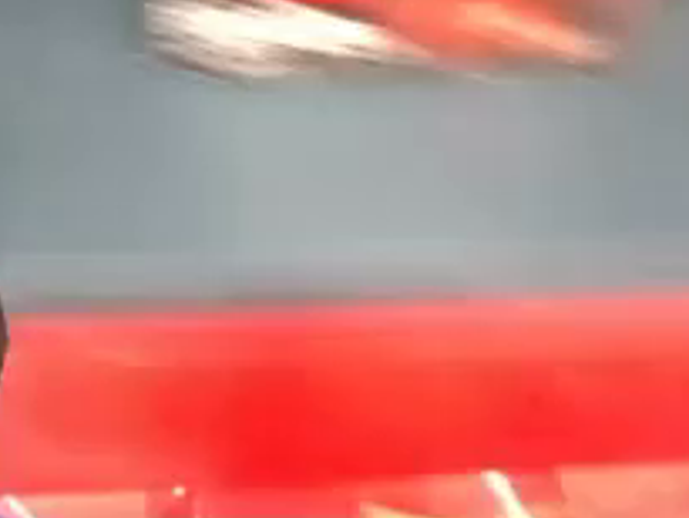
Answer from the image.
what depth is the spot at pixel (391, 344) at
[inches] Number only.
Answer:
7.9
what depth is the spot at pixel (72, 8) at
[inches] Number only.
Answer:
10.3
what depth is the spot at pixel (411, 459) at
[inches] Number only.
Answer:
8.5
